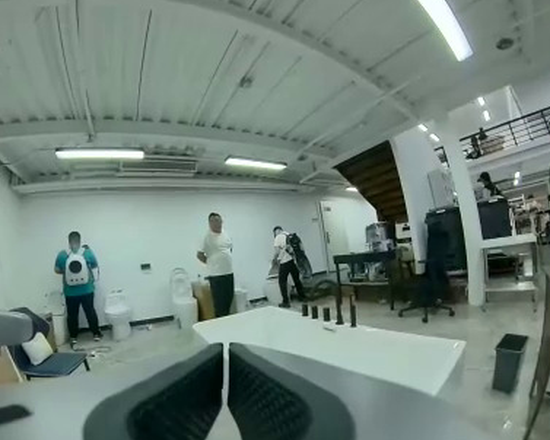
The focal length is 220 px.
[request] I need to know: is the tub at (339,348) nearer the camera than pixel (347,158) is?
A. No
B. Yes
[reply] B
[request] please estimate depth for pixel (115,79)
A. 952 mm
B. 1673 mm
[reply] B
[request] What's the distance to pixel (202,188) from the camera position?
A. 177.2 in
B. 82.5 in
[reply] A
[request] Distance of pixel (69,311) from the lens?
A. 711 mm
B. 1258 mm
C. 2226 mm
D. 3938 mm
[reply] C
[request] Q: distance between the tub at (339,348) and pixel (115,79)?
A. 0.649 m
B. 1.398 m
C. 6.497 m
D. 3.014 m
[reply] D
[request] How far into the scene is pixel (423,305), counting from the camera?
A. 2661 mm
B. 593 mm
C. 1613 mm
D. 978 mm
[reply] A
